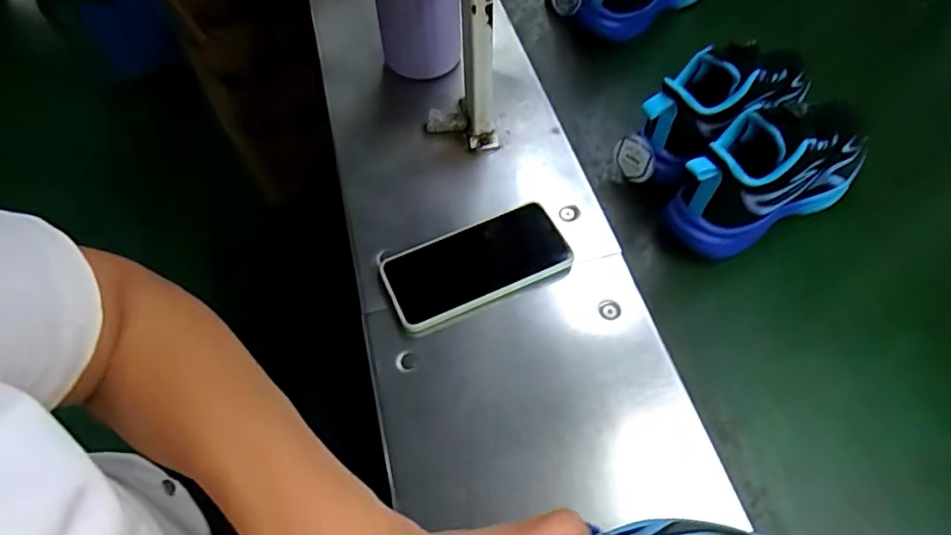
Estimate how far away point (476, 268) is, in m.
0.498
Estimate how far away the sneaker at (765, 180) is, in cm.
52.4
